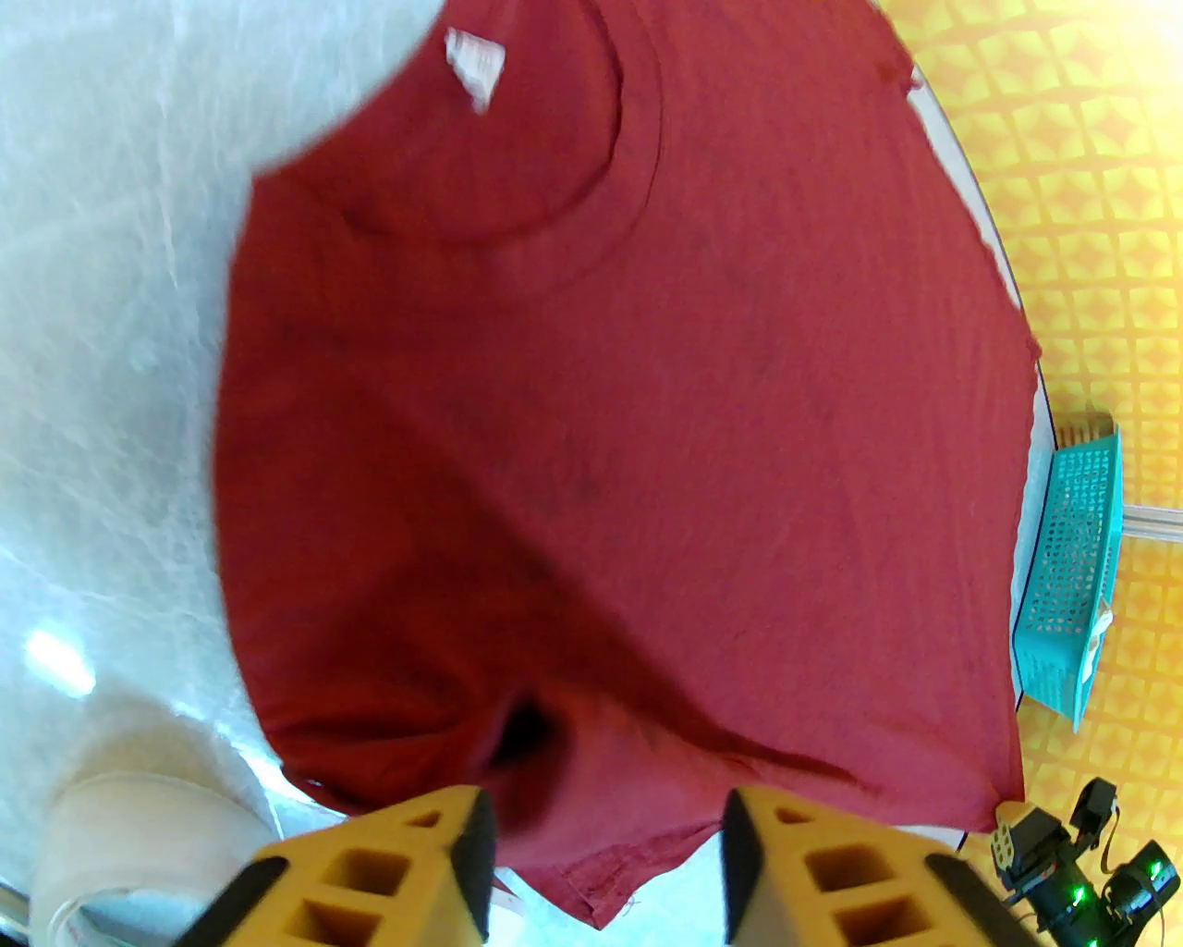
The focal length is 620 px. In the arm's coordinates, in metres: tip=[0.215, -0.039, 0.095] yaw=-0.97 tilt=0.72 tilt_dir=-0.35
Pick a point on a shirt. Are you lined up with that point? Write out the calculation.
Shirt: at (648, 370)
Where the gripper would land if it went straight down: (377, 639)
Gap right in the image ~ 0.098 m
Gap up in the image ~ 0.078 m
Image right, in the arm's axes = (cos(yaw), sin(yaw)) = (cos(-0.97), sin(-0.97)) = (0.565, -0.825)
Image up, in the arm's axes = (-sin(yaw), cos(yaw)) = (0.825, 0.565)
Move = gap right * image right + gap up * image up = 0.098 * (0.565, -0.825) + 0.078 * (0.825, 0.565) = (0.120, -0.037) m
Target = tip + move = (0.215, -0.039) + (0.120, -0.037) = (0.335, -0.076) m
Distance to move = sqrt(0.120**2 + (-0.037)**2) = 0.126 m
Lined up (within 0.02 m)? 0.126 >= 0.02, so no
